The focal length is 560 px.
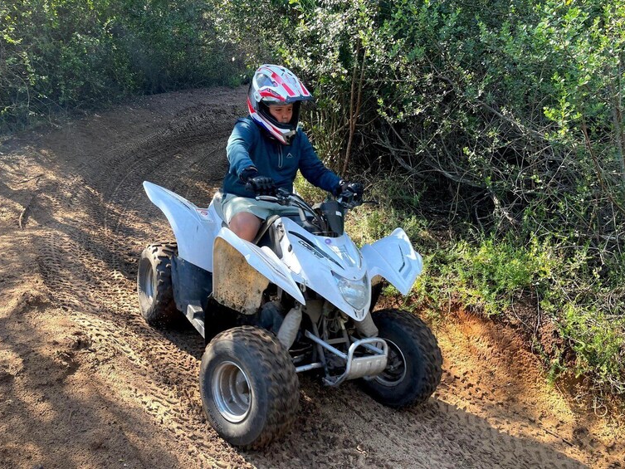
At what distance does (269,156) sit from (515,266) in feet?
8.19

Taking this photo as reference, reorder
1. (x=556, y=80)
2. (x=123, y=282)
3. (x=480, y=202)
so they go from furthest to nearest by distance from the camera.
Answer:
(x=480, y=202), (x=123, y=282), (x=556, y=80)

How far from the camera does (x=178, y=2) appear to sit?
1197 centimetres

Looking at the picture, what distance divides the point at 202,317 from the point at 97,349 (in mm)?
798

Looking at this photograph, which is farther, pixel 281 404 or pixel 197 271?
pixel 197 271

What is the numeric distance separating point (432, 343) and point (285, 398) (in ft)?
4.09

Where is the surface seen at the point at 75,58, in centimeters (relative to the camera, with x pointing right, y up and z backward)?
(-384, 285, -916)

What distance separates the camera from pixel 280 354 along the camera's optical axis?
10.7 ft

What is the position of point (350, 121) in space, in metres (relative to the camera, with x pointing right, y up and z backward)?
(0.46, 1.35, -6.76)

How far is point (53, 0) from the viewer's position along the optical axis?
9167mm

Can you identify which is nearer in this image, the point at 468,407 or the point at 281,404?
the point at 281,404

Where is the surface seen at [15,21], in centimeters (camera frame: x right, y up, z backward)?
(-463, 332, -881)

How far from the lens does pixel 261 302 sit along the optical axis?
12.3ft

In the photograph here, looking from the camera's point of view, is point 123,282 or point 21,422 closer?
point 21,422

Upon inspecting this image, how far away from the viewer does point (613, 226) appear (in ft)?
16.6

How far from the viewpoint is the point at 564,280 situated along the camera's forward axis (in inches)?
199

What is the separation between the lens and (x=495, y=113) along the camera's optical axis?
5.27 meters

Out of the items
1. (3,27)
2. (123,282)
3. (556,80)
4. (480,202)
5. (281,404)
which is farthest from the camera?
(3,27)

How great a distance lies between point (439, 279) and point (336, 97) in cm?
264

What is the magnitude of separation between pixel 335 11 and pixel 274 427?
4.74 meters

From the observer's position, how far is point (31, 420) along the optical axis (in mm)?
3328

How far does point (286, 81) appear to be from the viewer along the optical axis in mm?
4185

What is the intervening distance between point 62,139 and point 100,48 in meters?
2.28
